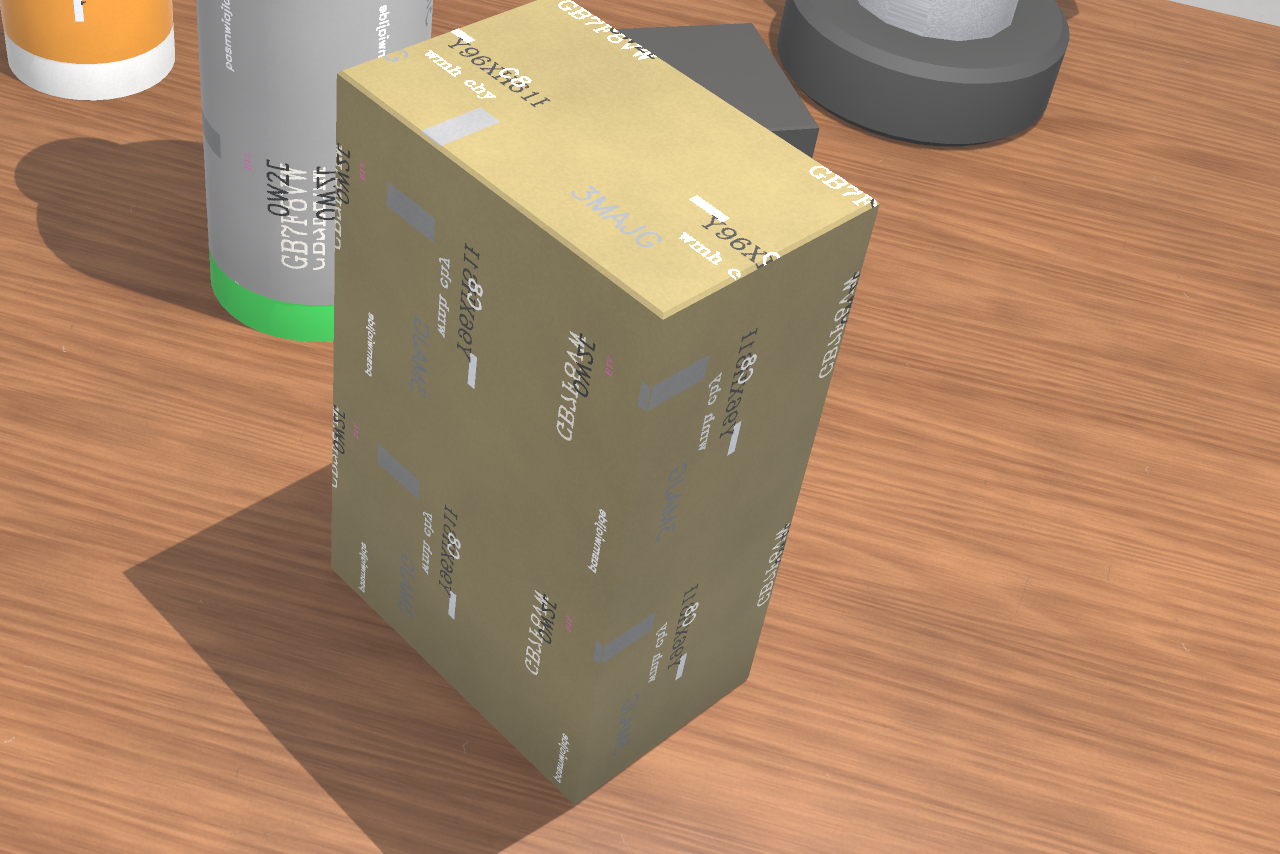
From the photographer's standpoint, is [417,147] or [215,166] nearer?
[417,147]

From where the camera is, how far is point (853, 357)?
22.23 inches

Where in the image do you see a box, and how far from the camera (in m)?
[575, 373], 0.345 m

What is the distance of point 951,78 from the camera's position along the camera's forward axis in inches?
25.20

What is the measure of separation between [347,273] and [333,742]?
0.392 ft

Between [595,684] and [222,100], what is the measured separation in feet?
0.68

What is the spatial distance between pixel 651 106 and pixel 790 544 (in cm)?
17.2

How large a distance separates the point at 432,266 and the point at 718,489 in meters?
0.08

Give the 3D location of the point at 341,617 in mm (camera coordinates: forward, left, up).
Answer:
(458, 80, -51)

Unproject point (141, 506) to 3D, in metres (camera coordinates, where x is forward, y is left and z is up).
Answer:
(0.477, 0.138, -0.022)

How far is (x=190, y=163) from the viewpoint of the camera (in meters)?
0.59

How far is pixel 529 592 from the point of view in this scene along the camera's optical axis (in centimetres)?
39.6

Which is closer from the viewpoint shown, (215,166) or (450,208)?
(450,208)

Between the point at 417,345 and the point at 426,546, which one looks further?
the point at 426,546

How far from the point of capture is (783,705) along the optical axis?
0.46m

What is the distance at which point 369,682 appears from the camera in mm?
444

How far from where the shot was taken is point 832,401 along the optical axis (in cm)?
54.7

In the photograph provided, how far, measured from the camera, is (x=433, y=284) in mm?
370
